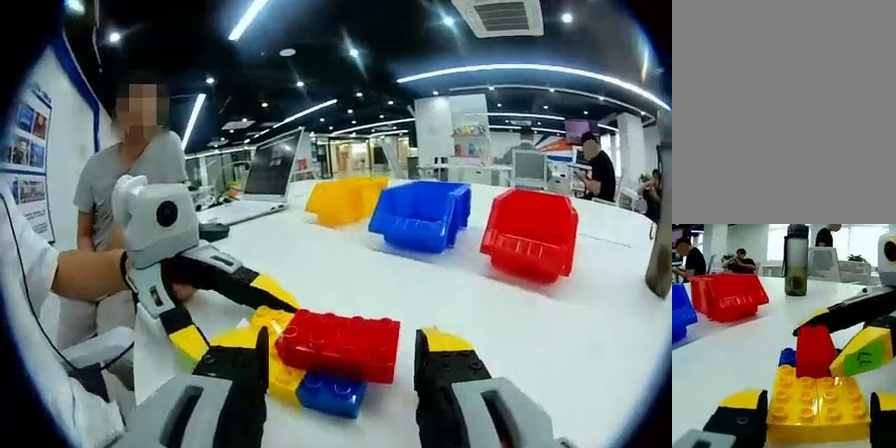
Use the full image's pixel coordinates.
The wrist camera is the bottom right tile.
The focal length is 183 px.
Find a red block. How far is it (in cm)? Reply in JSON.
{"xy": [813, 351], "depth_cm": 14.2}
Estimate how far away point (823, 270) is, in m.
1.759
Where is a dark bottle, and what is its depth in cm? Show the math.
Position in the image: (796, 260)
Edge pixels: (784, 258), (808, 258)
Apparent size = 808 - 784 = 24 px
Physical size ≈ 7.6 cm
Depth = focal length · physical size / apparent size = 183 · 7.6 / 24 = 57.9 cm
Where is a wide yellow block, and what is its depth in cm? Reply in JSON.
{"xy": [816, 408], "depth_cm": 10.3}
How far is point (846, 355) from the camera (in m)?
0.120
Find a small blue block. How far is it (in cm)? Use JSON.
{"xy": [788, 357], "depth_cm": 16.1}
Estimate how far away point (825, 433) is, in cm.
9.2
